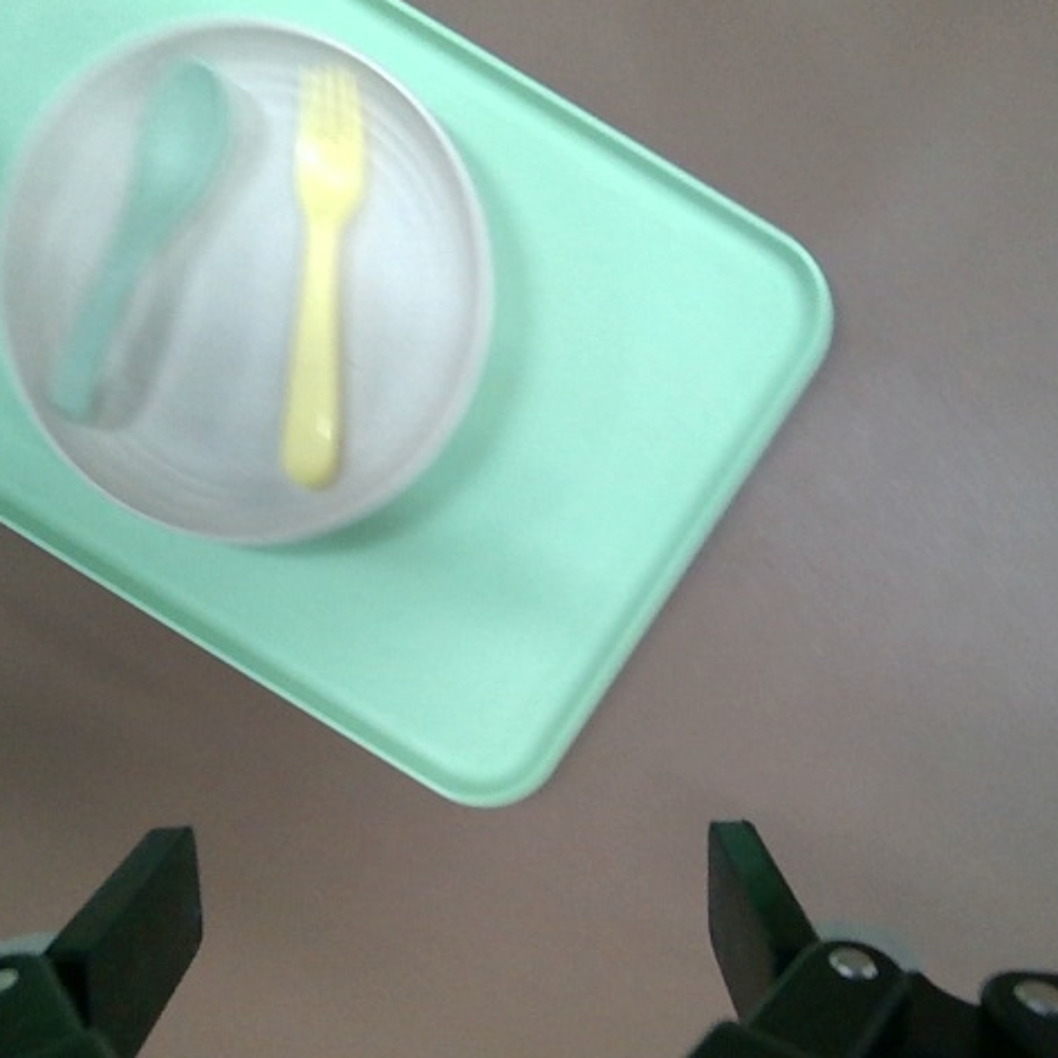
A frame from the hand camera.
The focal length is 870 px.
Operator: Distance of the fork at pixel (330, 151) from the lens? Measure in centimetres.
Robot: 34.4cm
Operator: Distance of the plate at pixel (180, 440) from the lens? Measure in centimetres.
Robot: 36.8cm
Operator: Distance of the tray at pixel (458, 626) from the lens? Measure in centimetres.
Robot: 36.8cm
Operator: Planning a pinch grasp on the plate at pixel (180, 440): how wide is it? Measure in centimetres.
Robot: 19.6cm
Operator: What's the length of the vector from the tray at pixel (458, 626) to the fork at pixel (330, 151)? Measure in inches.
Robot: 7.9in
